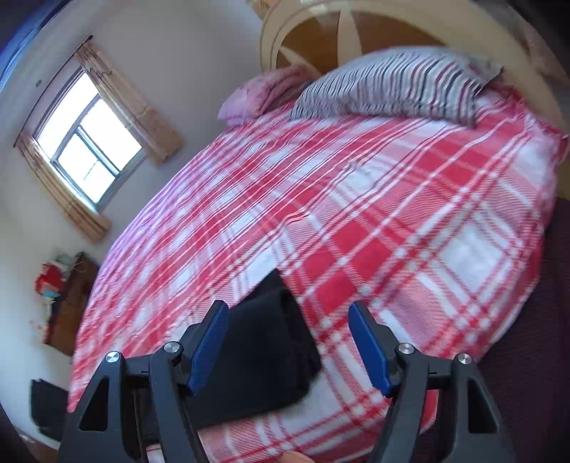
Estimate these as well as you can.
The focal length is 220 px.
Question: Distance from camera: which is greater, the surface at (451, 164) or the surface at (414, 265)?
Answer: I'd go with the surface at (451, 164).

Question: Is the distance from the camera to the surface at (136, 354) greater than the distance to the surface at (240, 265)? Reply YES or NO.
Answer: YES.

Question: Estimate depth: the surface at (158, 103).
Answer: 156.1 centimetres, roughly.

Question: What's the camera's distance to the surface at (144, 160)?
Answer: Roughly 182.2 centimetres.

Question: Depth of the surface at (216, 114) from the viewer?
Answer: The camera is 186.2 centimetres from the surface at (216, 114).

